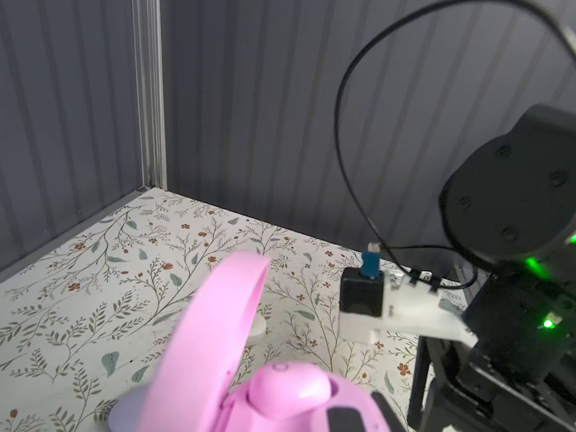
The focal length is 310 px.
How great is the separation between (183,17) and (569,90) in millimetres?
684

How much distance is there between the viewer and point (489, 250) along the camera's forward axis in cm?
13.2

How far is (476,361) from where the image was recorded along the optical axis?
17.2cm

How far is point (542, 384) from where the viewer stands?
177mm

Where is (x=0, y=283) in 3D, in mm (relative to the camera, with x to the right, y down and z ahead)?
(-394, 89, 434)

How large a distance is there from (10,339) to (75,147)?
0.309 metres

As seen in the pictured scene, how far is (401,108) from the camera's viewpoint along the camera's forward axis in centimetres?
57.6

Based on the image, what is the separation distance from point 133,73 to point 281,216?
0.408 m

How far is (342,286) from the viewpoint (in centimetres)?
21.6

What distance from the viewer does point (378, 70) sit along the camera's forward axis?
561mm

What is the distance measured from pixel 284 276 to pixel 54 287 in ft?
1.128

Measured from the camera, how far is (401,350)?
459 millimetres

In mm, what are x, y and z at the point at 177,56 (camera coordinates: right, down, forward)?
(-221, -298, 647)

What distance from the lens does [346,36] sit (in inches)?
21.76

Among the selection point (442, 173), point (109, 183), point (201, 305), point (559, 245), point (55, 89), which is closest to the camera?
point (201, 305)

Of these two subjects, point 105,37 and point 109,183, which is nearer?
point 105,37

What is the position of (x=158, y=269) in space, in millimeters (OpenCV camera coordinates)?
(-211, 84, 511)

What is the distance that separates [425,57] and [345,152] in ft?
0.664

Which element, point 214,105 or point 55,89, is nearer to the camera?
point 55,89

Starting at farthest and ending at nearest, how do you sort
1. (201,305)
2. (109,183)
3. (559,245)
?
(109,183) → (559,245) → (201,305)

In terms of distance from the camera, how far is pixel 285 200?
71.9 centimetres

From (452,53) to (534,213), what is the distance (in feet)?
1.656
